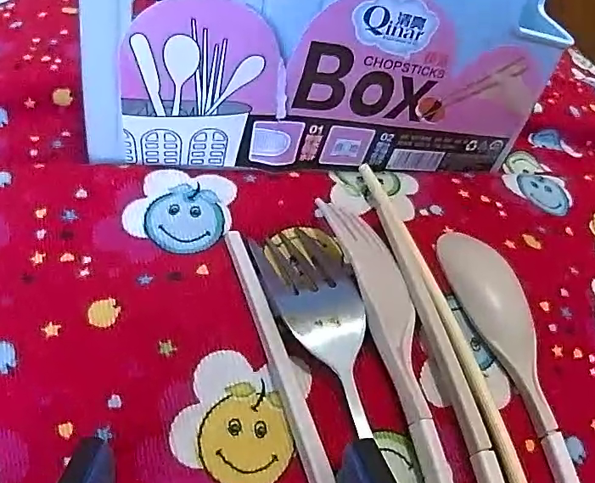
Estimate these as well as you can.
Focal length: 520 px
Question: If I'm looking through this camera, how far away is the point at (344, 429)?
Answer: 13.1 centimetres

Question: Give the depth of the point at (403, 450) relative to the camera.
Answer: 13.2 centimetres

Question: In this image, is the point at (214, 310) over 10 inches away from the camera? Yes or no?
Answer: no

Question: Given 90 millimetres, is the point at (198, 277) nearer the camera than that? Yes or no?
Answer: no

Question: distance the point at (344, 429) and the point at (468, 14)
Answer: 14.0 centimetres

